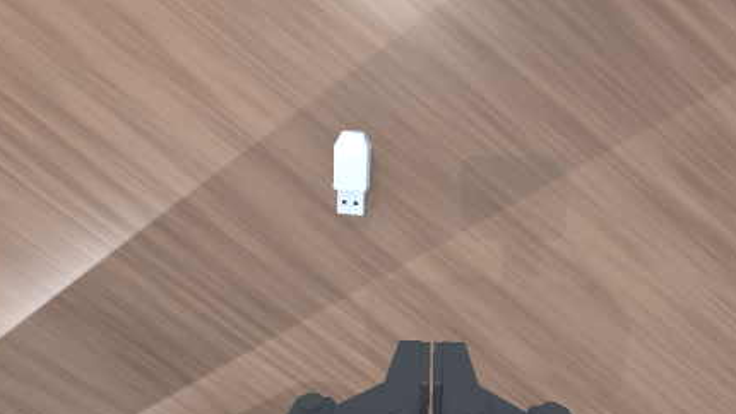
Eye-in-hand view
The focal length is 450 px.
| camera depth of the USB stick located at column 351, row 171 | 20 cm. |
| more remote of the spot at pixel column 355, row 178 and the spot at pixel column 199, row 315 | The spot at pixel column 199, row 315. |
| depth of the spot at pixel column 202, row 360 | 25 cm. |
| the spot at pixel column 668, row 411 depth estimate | 22 cm. |
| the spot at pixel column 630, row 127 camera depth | 18 cm. |
